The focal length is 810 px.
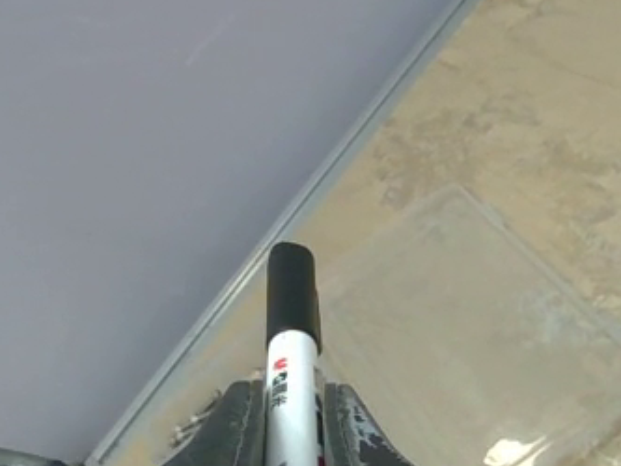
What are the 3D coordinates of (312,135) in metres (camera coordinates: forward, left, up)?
(0.692, -0.002, 0.082)

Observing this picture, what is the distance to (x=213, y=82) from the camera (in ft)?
2.034

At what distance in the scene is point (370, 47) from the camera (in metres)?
0.698

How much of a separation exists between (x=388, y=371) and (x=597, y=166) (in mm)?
185

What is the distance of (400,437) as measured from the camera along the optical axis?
48.0cm

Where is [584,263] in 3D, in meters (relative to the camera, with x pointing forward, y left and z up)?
(0.480, -0.163, -0.019)

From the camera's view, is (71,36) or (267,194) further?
(267,194)

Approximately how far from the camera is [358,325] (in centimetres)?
54.0

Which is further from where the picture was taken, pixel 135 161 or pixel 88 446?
pixel 88 446

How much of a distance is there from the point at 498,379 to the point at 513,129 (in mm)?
188

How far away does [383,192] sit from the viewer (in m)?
0.600

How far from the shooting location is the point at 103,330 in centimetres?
63.7

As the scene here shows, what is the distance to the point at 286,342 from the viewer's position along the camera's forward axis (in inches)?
6.13

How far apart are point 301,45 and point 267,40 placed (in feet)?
0.105

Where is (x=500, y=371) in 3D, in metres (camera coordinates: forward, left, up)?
(0.469, -0.111, -0.081)

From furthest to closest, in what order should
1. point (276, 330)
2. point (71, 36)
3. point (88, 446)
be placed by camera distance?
point (88, 446) → point (71, 36) → point (276, 330)

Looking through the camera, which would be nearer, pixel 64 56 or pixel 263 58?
pixel 64 56

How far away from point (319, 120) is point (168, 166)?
0.143 metres

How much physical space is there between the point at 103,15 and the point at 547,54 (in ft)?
1.026

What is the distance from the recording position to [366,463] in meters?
0.102

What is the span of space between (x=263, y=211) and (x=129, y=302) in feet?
0.446

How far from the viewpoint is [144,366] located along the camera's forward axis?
2.187ft

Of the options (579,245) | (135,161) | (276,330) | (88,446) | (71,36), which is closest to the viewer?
(276,330)
